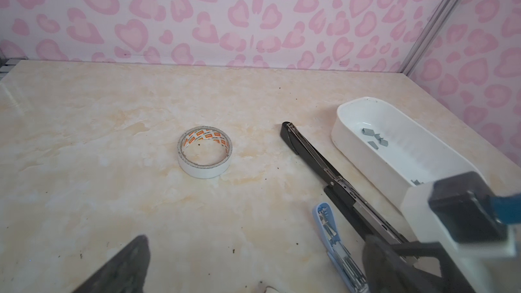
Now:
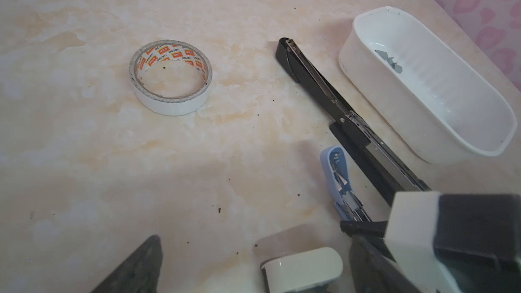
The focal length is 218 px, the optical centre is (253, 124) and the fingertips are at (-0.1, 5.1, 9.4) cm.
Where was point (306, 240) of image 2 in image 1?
[303, 282]
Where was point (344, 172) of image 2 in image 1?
[332, 225]
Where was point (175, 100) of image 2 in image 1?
[205, 167]
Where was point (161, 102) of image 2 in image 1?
[196, 168]
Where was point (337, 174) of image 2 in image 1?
[327, 226]
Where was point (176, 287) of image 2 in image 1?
out of view
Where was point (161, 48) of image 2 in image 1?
[198, 131]
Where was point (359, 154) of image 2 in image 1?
[349, 213]
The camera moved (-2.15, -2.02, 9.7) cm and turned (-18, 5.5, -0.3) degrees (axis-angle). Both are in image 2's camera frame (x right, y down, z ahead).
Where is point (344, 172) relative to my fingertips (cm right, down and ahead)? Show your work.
In image 1: (332, 225)
Lens distortion: small
Without the rotation = (332, 225) rotated by (18, -5.5, 0.3) degrees = (303, 149)
Disparity in x = 303 − 344 = -41 px
Pixels from centre = 303 − 253 = 50 px
Depth = (focal length × move right − pixels from centre × move ahead) ÷ disparity = (218 × (-2.15) − 50 × 9.7) ÷ (-41) = (-468.7 − 485) ÷ (-41) = -953.7 ÷ (-41) = 23.3 cm
Right of the camera ≈ 9.7 cm
Down from the camera ≈ 4.9 cm
From the fingertips = (right, down, depth) − fingertips = (9.7, 4.9, 23.3) − (-0.1, 5.1, 9.4) = (9.8, -0.2, 13.9) cm
Between the fingers? no
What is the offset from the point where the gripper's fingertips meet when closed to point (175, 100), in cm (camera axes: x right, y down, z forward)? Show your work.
In image 1: (205, 167)
Lens distortion: small
Without the rotation = (205, 167) rotated by (18, -5.5, 0.3) degrees = (183, 98)
Disparity in x = 183 − 175 = 8 px, too small to triangulate
Estimated depth ≈ 23.4 cm
Right of the camera ≈ -8.4 cm
Down from the camera ≈ -2.3 cm
From the fingertips = (right, down, depth) − fingertips = (-8.4, -2.3, 23.4) − (-0.1, 5.1, 9.4) = (-8.3, -7.4, 14.0) cm
Between the fingers? no
